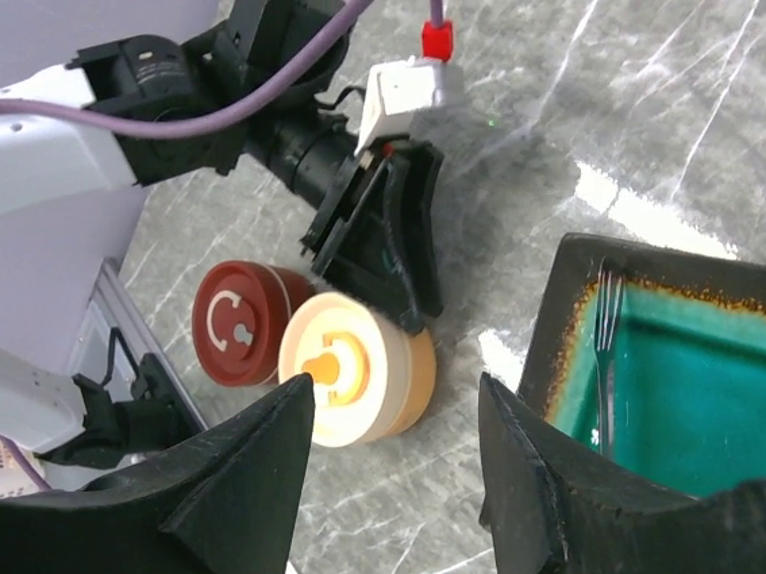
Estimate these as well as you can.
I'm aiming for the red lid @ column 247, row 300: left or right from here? Left.
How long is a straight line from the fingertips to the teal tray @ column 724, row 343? About 228 mm.
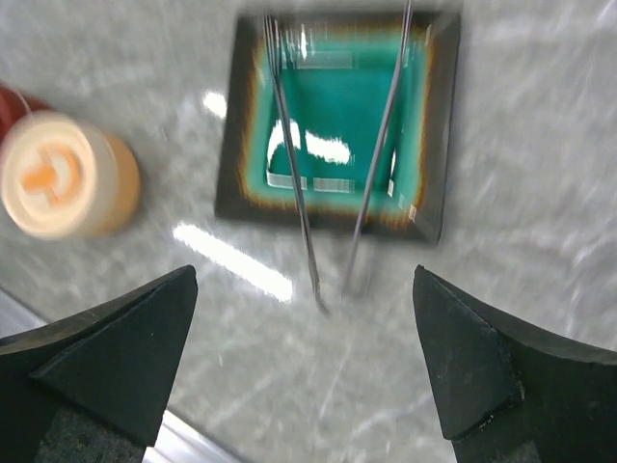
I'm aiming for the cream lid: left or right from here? Left.
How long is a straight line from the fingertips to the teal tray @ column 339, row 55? About 271 mm.
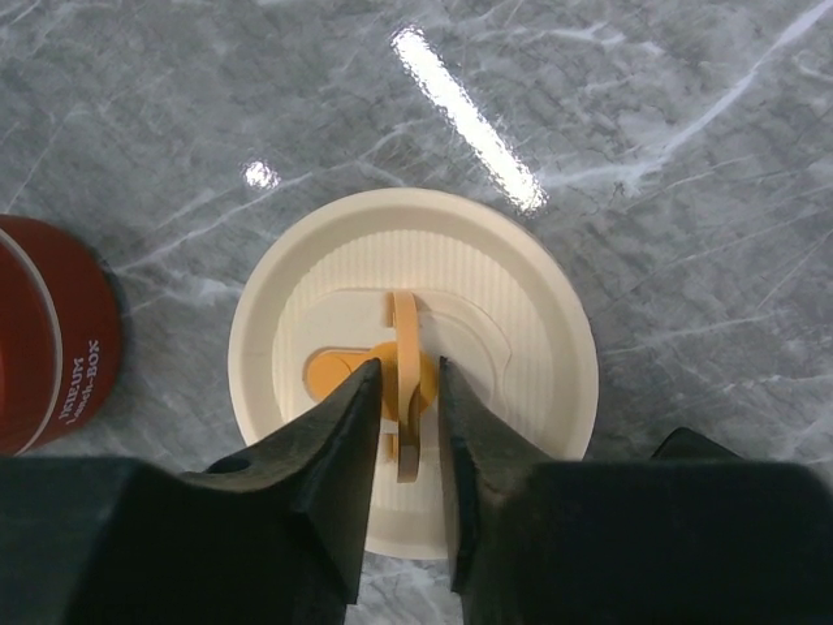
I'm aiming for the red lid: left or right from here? Left.
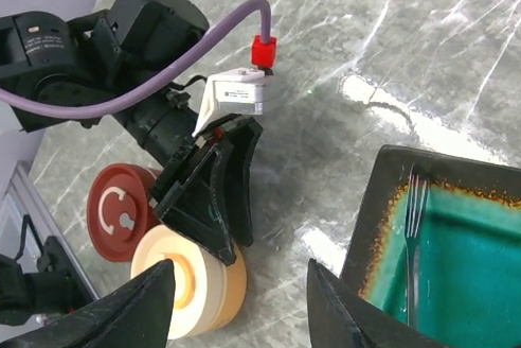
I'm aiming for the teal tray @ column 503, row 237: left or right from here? Right.
